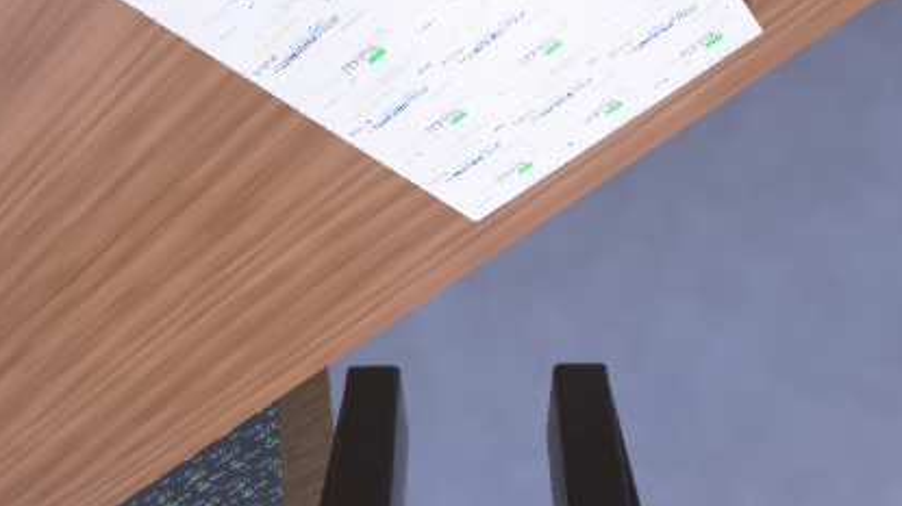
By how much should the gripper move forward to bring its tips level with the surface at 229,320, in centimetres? Around 19.1 centimetres forward.
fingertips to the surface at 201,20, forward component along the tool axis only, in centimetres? Around 16.4 centimetres forward.
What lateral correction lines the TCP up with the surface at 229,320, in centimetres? It comes to 13.3 centimetres to the left.
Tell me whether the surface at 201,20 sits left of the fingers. yes
